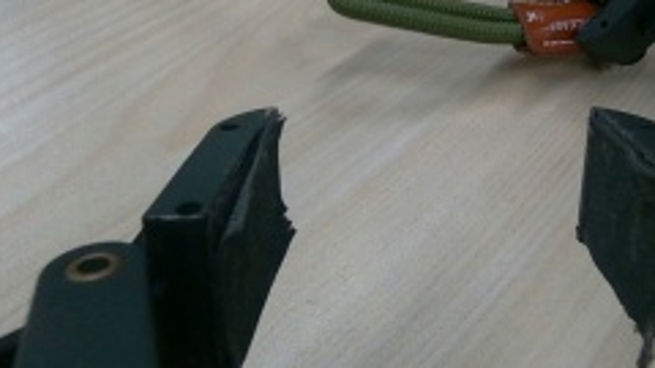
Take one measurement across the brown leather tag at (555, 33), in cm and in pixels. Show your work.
Actual size ≈ 1.9 cm
Edges: (555, 1), (555, 53)
Size in pixels = 53 - 1 = 52 px
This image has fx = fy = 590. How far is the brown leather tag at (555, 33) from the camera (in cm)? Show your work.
Depth = focal length * actual size / size in pixels = 590 * 1.9 / 52 = 21.6 cm
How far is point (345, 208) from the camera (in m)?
0.177
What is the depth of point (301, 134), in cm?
19.5
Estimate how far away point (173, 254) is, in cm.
6.9
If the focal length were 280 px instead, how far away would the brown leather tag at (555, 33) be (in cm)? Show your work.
Depth = focal length * actual size / size in pixels = 280 * 1.9 / 52 = 10.2 cm
